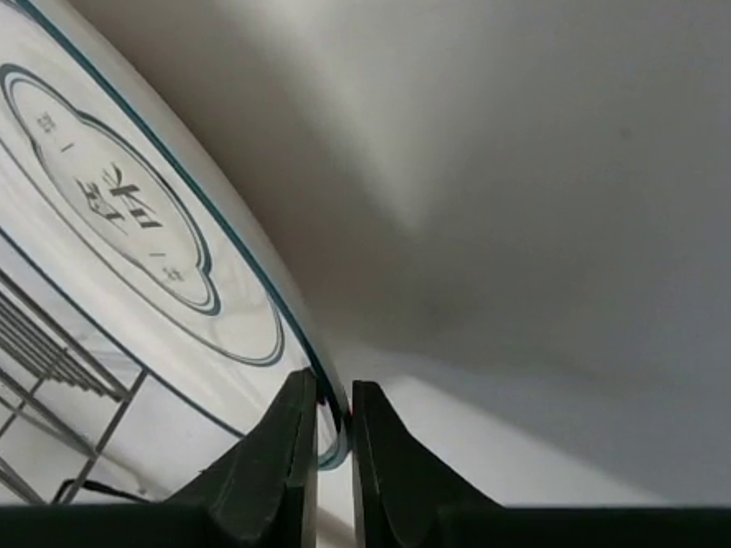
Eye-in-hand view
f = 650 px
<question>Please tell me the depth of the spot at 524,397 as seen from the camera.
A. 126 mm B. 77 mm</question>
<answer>A. 126 mm</answer>
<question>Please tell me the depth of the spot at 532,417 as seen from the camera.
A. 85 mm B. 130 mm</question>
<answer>B. 130 mm</answer>
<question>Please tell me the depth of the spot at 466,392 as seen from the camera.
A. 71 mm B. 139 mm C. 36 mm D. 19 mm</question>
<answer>B. 139 mm</answer>
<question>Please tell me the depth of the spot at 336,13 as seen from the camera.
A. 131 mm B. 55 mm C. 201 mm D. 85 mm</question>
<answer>D. 85 mm</answer>
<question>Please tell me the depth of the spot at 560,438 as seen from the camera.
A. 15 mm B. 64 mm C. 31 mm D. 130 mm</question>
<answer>D. 130 mm</answer>
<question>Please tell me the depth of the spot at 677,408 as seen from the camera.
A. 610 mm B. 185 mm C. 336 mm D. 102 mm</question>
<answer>D. 102 mm</answer>
